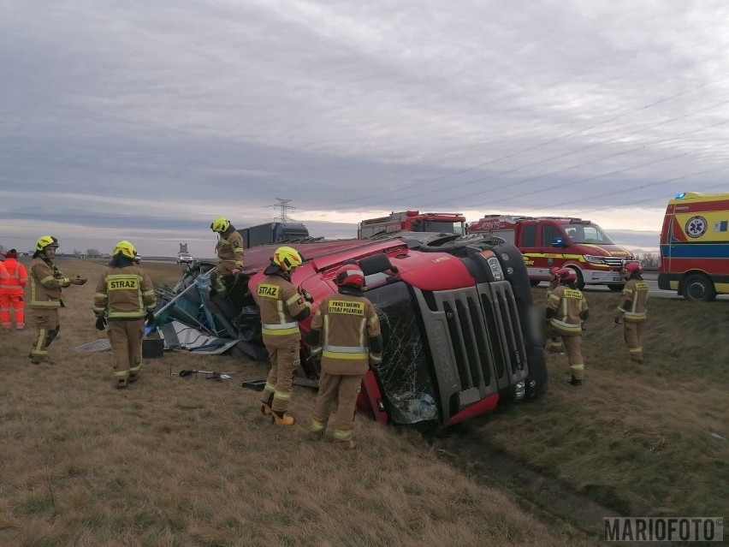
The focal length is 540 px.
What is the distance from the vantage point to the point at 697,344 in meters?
9.48

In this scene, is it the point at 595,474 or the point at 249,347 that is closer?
the point at 595,474

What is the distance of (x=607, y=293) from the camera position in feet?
43.0

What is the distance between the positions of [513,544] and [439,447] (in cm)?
216

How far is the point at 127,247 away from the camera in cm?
663

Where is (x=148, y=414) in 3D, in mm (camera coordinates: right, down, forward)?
(-2126, 1389, 5289)

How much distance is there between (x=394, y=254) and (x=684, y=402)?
3.97 m

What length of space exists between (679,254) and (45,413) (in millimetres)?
11486

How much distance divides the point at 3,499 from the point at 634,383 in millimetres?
7291

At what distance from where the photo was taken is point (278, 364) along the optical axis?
5312 mm

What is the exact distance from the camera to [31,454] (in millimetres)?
4047

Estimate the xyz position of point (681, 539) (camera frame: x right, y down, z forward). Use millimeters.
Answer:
(2285, 1918, 3873)

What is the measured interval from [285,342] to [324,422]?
0.88 m

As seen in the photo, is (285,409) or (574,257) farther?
(574,257)

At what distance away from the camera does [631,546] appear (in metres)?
3.82

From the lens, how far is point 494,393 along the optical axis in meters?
5.76

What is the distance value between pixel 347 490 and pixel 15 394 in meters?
4.04

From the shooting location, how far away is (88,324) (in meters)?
11.6

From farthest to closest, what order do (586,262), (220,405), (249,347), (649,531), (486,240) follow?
(586,262)
(249,347)
(486,240)
(220,405)
(649,531)

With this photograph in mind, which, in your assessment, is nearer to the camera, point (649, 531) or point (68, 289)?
point (649, 531)

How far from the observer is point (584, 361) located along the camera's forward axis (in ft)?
30.4

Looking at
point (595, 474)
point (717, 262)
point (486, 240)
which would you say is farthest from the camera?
point (717, 262)

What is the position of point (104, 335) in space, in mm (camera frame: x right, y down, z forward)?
(-4934, 1171, 10211)
